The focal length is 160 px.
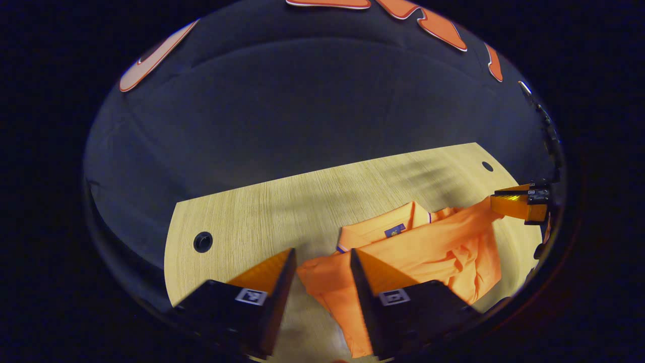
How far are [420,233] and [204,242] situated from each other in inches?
16.84

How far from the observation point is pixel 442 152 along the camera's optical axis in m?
0.40

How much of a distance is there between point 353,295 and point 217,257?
0.847 ft

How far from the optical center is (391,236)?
241 mm

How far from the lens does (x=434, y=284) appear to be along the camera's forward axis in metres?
0.06

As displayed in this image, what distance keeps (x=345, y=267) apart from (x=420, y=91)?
0.40 metres

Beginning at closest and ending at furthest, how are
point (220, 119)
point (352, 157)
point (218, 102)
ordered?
point (218, 102) < point (220, 119) < point (352, 157)

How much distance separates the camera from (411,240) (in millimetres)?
224

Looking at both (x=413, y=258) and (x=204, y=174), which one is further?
(x=204, y=174)

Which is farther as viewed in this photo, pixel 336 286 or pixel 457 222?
pixel 457 222

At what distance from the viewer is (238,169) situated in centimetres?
31.0

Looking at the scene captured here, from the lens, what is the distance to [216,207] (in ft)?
1.09

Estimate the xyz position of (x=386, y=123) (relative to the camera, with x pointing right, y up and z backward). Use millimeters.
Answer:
(135, 149, -298)

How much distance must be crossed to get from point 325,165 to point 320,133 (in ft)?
0.32

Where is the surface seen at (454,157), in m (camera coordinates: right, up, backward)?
(0.427, 0.104, -0.382)

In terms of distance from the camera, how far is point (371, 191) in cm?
32.8

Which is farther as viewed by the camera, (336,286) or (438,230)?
(438,230)

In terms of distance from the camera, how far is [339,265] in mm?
211

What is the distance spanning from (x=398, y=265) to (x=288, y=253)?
176mm

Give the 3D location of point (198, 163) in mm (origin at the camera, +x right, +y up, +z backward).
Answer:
(-260, 52, -263)

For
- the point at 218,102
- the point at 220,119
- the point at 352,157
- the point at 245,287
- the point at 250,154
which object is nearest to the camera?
the point at 245,287

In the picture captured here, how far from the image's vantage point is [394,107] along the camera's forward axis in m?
0.27

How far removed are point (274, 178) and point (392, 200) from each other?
0.872ft
